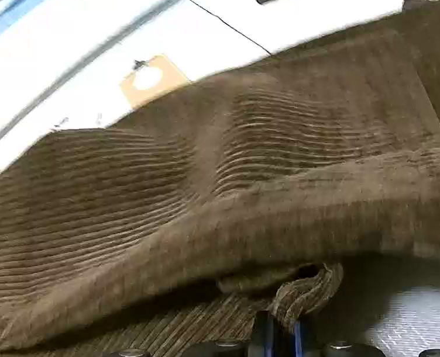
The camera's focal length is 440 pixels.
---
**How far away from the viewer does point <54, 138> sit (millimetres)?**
218

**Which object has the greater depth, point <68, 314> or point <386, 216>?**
point <68, 314>

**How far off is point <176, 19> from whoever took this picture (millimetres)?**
529

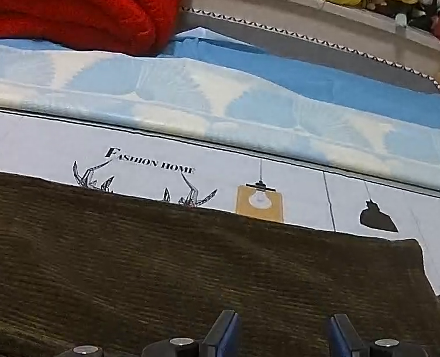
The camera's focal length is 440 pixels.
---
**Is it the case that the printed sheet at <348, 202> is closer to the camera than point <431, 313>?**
No

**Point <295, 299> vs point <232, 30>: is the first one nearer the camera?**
Yes

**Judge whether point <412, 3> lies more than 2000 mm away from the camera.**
No

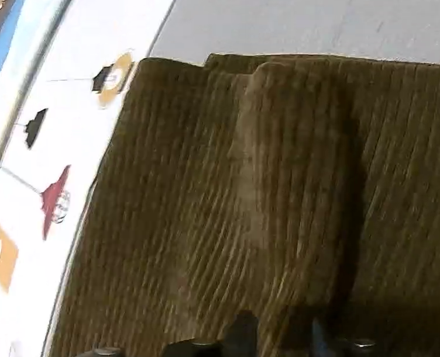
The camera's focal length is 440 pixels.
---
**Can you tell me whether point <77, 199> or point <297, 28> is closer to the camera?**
point <297, 28>

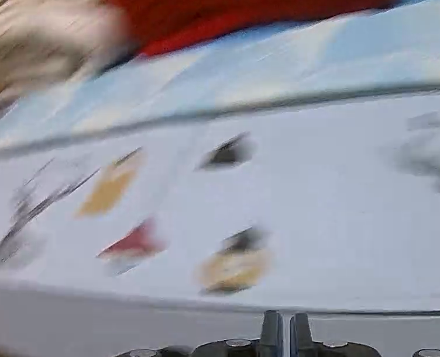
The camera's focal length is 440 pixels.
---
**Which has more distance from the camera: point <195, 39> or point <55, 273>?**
point <195, 39>

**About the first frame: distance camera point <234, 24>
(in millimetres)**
474

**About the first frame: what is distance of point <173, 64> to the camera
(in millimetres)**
471

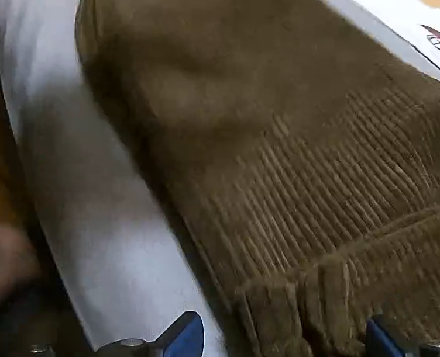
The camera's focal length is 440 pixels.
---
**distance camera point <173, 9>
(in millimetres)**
304

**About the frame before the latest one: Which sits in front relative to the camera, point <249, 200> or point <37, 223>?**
point <249, 200>

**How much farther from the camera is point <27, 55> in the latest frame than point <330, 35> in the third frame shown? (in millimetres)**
87

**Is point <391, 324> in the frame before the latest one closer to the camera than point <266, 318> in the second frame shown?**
Yes

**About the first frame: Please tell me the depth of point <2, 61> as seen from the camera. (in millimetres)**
682

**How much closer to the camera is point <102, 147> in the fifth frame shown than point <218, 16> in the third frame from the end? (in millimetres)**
75

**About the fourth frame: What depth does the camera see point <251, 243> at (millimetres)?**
415

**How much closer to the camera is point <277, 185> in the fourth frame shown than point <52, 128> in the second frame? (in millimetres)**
153

